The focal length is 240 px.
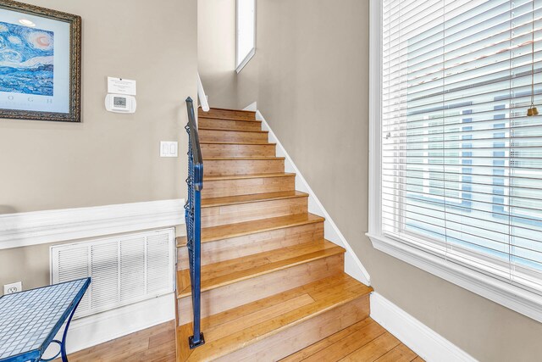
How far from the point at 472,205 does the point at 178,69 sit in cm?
197

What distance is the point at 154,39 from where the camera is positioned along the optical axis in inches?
64.0

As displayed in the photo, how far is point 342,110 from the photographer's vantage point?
195cm

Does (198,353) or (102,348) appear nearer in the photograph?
(198,353)

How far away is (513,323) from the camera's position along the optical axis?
1040mm

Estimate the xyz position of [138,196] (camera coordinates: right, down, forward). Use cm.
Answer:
(-90, 10, 163)

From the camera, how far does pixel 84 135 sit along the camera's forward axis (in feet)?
4.82

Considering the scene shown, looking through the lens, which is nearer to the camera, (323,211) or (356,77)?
(356,77)

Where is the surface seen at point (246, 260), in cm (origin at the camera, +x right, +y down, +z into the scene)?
(-18, 58, 175)

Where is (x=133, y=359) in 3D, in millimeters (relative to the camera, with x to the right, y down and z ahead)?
(-811, 1049, 1406)

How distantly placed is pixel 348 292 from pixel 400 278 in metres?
0.35

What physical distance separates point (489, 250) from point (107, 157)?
2.18m

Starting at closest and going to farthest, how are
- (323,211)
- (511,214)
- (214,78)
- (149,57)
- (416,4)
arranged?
1. (511,214)
2. (416,4)
3. (149,57)
4. (323,211)
5. (214,78)

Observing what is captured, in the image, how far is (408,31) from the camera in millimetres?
1403

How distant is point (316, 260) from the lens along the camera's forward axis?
1779 millimetres

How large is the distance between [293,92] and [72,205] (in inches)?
87.2

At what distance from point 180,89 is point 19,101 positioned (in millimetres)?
868

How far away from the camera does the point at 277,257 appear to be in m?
1.79

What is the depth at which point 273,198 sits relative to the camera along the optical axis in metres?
2.18

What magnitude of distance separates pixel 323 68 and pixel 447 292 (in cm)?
191

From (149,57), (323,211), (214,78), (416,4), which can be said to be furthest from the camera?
(214,78)

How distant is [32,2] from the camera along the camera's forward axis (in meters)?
1.33

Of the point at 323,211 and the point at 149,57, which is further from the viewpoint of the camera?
the point at 323,211
